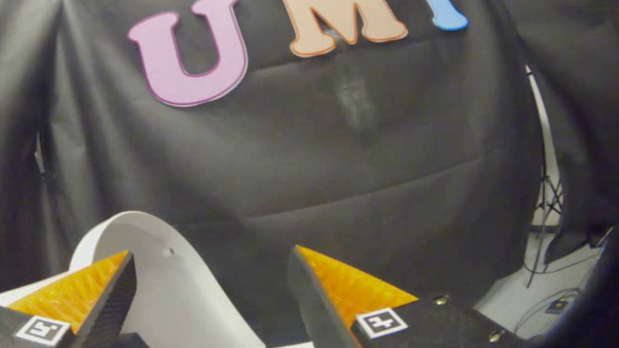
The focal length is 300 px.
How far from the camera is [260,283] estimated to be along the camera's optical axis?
0.669 metres

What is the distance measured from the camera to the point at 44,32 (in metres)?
0.495

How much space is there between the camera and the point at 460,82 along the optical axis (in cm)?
74.8

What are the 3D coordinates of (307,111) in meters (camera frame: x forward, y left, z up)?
(0.691, 0.000, 0.168)

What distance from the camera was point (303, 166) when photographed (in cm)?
68.6

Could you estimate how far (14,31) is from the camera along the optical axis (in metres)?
0.391

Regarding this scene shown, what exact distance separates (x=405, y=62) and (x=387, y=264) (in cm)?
58.5

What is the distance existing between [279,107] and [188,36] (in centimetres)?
33.2

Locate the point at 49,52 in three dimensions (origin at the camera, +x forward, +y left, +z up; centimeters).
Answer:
(52.0, 70.0, 38.9)

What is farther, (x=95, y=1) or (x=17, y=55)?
(x=95, y=1)

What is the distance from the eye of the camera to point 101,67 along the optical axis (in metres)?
0.612

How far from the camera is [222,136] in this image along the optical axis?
0.663 metres

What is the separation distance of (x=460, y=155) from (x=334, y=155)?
36.2 cm

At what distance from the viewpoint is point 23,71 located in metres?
0.428

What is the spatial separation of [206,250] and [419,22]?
3.035ft
